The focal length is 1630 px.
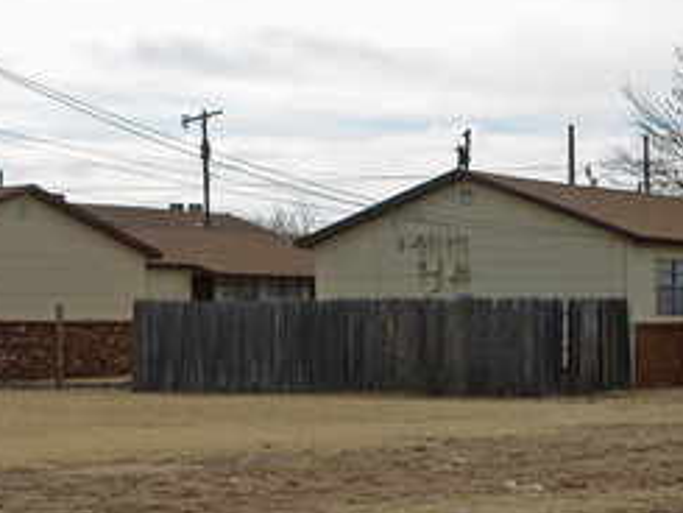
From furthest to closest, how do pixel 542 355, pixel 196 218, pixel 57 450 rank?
pixel 196 218 > pixel 542 355 > pixel 57 450

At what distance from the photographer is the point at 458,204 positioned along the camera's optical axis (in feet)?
118

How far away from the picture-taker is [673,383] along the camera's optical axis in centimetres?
3383

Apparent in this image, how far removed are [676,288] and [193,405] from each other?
11.8 metres

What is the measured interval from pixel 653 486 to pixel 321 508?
338 centimetres

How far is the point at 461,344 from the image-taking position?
30342 mm

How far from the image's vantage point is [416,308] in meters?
30.8

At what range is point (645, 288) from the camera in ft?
110

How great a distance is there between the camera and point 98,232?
43.5 m

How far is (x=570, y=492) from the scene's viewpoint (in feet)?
47.0

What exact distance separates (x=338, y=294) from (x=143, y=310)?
5766 mm

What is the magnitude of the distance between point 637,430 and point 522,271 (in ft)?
45.4

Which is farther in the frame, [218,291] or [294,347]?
[218,291]

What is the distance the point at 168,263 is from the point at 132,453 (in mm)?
28499

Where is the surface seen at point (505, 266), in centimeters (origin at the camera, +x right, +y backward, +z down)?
(357, -3514, 21)

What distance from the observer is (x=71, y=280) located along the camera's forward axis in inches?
1678

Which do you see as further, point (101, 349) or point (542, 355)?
point (101, 349)

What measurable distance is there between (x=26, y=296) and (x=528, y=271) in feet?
44.7

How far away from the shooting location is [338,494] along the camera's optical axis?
14.2 metres

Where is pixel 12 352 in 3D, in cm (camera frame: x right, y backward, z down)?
(-799, -4062, 235)

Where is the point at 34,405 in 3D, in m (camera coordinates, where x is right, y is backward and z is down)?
(-5.24, -28.54, 2.56)

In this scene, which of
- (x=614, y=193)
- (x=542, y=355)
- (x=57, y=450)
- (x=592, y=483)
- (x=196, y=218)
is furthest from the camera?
(x=196, y=218)

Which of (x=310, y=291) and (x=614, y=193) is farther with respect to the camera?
(x=310, y=291)
